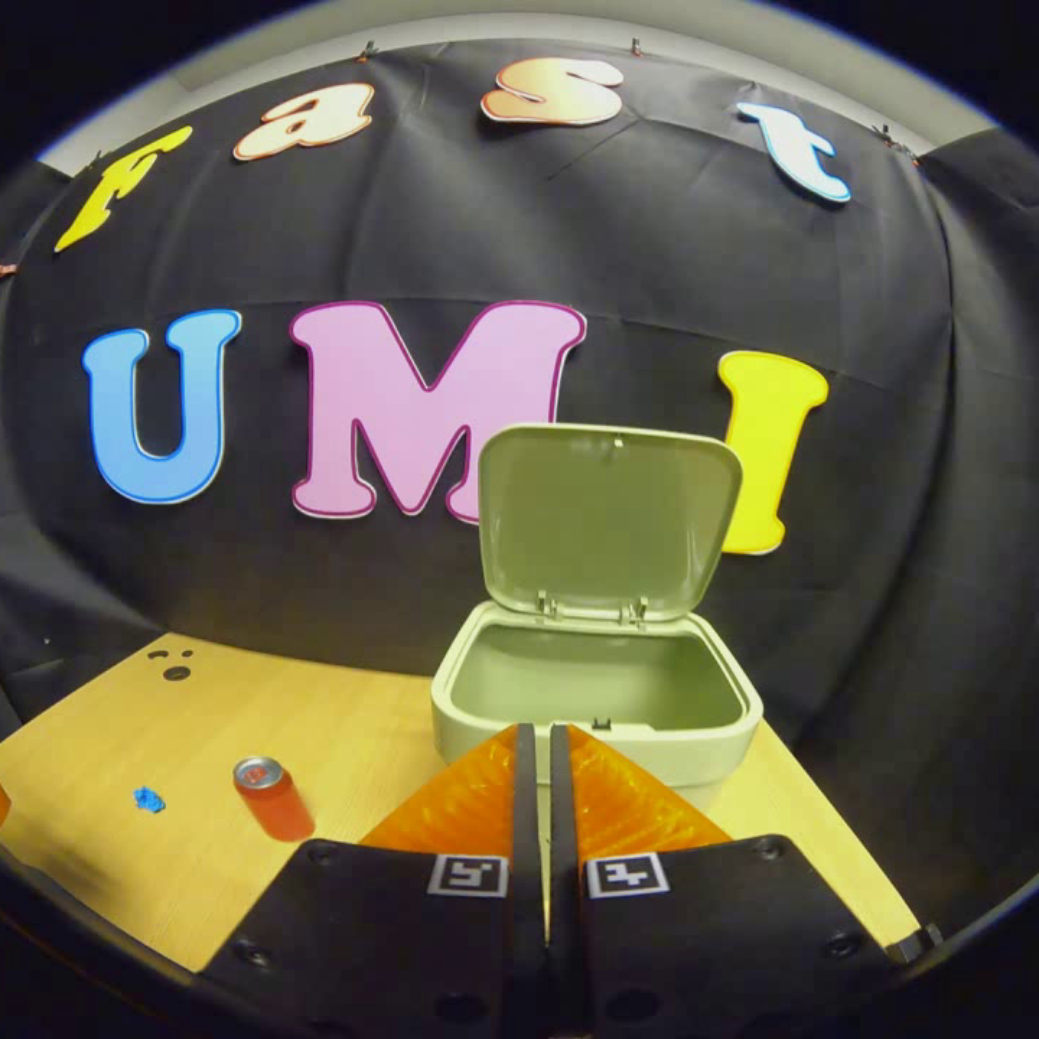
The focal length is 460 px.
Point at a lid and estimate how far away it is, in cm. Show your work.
Location: (603, 495)
Opposite edges: (479, 513), (726, 529)
Span in pixels = √((726 − 479)² + (529 − 513)²) = 248 px
Real span ≈ 18.1 cm
Depth = focal length × real span ÷ span in pixels = 460 × 18.1 ÷ 248 = 33.6 cm
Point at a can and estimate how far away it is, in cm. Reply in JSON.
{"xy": [264, 781], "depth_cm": 31.0}
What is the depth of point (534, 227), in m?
0.425
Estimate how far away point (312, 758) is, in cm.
47.8
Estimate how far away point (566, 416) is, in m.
0.509
